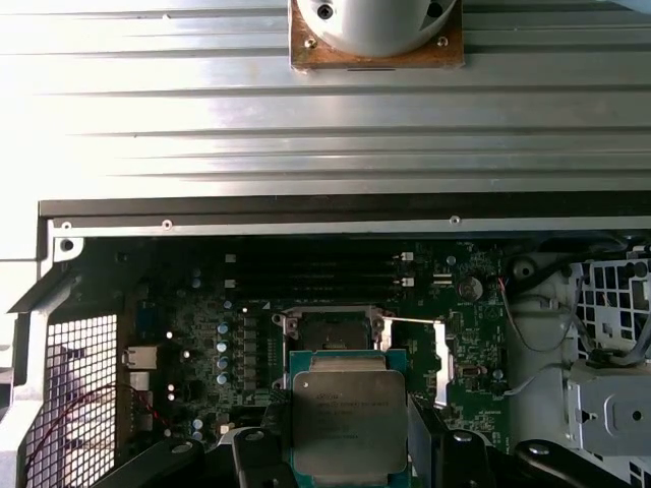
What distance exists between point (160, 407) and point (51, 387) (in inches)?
4.20

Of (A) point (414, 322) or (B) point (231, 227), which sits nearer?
(B) point (231, 227)

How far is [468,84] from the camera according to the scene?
1.227ft

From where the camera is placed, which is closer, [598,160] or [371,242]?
[371,242]

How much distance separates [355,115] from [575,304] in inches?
9.64

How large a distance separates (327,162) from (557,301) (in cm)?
23.7

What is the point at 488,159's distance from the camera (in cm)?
36.8

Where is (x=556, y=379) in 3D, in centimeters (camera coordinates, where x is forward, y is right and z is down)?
(34.3, 19.9, 11.3)

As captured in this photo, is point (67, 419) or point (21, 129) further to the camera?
point (21, 129)

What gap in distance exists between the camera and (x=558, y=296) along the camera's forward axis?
0.350 metres

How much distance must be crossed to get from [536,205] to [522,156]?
0.680ft

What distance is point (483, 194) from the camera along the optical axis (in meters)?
0.190

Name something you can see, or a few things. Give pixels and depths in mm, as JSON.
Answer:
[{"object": "cpu", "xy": [348, 419], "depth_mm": 152}]

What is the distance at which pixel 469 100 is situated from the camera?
0.373m

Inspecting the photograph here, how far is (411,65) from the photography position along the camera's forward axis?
372mm

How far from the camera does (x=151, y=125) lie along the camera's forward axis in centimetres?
37.5

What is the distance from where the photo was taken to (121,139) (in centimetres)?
37.4

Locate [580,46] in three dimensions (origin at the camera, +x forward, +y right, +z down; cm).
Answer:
(37.6, 24.0, -19.2)
